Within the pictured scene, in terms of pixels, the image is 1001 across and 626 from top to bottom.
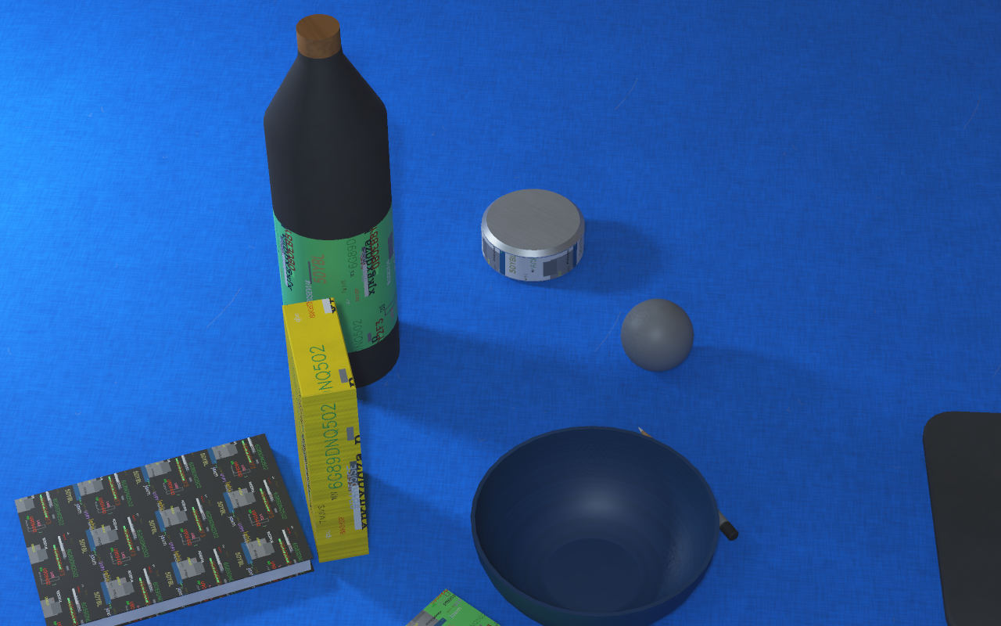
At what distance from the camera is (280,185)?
1419 mm

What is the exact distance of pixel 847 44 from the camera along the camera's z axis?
1.867 metres

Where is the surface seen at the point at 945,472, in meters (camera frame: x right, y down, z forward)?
(0.328, 0.117, 1.466)

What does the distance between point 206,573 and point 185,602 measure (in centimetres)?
2.4

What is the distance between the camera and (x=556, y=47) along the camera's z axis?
186.5 centimetres

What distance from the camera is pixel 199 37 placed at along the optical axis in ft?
6.167

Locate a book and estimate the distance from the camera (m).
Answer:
(163, 536), 1.418 m

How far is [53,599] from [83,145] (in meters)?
0.522

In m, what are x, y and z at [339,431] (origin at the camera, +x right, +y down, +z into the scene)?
(-0.108, 0.079, 1.331)

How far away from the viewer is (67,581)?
1.389m

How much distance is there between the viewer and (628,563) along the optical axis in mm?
1412

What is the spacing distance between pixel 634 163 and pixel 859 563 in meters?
0.468

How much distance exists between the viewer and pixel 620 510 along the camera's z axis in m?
1.435

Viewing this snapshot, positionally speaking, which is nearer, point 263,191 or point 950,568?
point 950,568

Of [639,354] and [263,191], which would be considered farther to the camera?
[263,191]

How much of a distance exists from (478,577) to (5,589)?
0.333 m

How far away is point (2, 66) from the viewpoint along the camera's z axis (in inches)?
72.73

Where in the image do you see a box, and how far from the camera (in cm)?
[327, 428], 132.6 cm

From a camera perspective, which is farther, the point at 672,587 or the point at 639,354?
the point at 639,354
